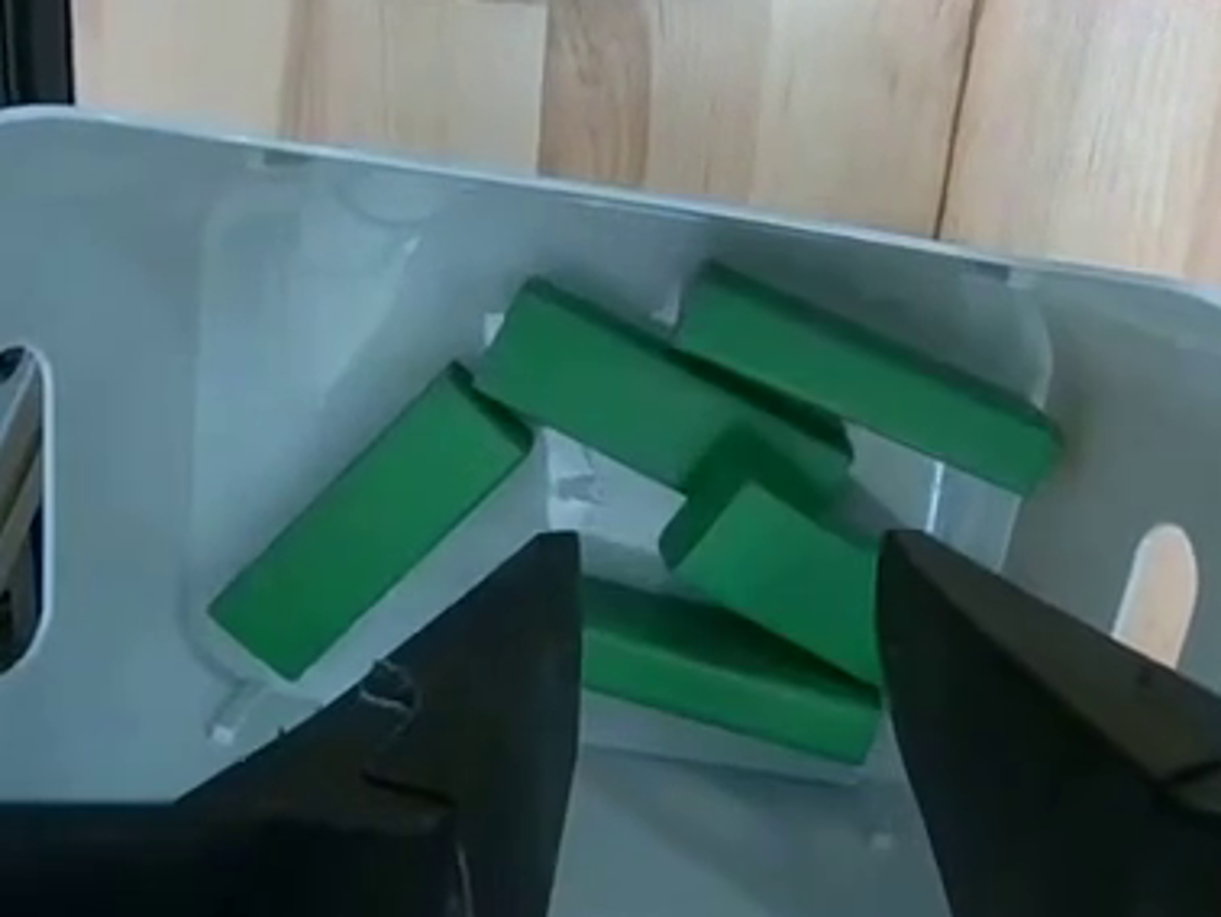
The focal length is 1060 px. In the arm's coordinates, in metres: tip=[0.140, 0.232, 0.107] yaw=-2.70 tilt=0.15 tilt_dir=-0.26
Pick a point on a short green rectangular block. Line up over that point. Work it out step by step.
Short green rectangular block: at (828, 363)
Where the gripper would land: (765, 372)
Error right in the image ≈ 0.012 m
Error up in the image ≈ 0.002 m
Image right, in the arm's axes = (cos(yaw), sin(yaw)) = (cos(-2.70), sin(-2.70)) = (-0.904, -0.427)
Image up, in the arm's axes = (-sin(yaw), cos(yaw)) = (0.427, -0.904)
Move = error right × image right + error up × image up = 0.012 × (-0.904, -0.427) + 0.002 × (0.427, -0.904) = (-0.010, -0.007) m
Goal = tip + move = (0.140, 0.232) + (-0.010, -0.007) = (0.130, 0.225) m
Distance to move = √((-0.010)² + (-0.007)²) = 0.012 m
Lined up to begin with (within 0.02 m)? 0.012 < 0.02, so yes
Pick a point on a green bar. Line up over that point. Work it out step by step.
Green bar: at (583, 369)
Where the gripper would land: (765, 372)
Error right in the image ≈ -0.036 m
Error up in the image ≈ -0.001 m
Image right, in the arm's axes = (cos(yaw), sin(yaw)) = (cos(-2.70), sin(-2.70)) = (-0.904, -0.427)
Image up, in the arm's axes = (-sin(yaw), cos(yaw)) = (0.427, -0.904)
Move = error right × image right + error up × image up = -0.036 × (-0.904, -0.427) + (-0.001) × (0.427, -0.904) = (0.032, 0.016) m
Goal = tip + move = (0.140, 0.232) + (0.032, 0.016) = (0.172, 0.248) m
Distance to move = √(0.032² + 0.016²) = 0.036 m
Lined up to begin with (within 0.02 m)? 0.036 ≥ 0.02, so no
